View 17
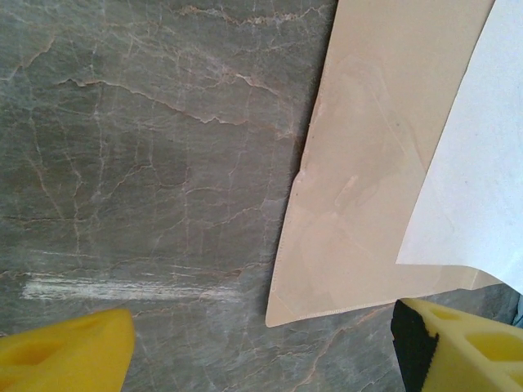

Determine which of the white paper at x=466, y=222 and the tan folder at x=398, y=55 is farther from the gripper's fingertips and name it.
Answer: The white paper.
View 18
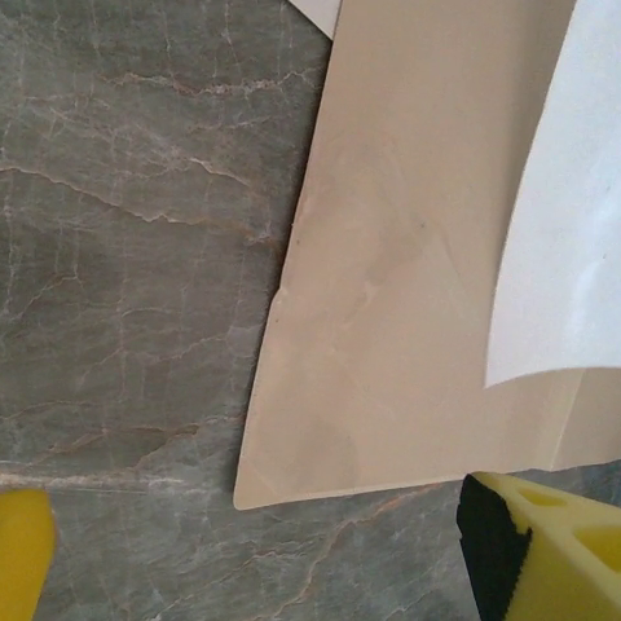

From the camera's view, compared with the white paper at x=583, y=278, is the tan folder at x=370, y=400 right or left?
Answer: Left.
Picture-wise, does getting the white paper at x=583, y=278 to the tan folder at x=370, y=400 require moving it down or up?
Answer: Down.
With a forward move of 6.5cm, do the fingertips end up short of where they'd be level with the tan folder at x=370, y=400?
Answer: Yep.
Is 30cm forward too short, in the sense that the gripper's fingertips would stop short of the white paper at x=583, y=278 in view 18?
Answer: Nope.
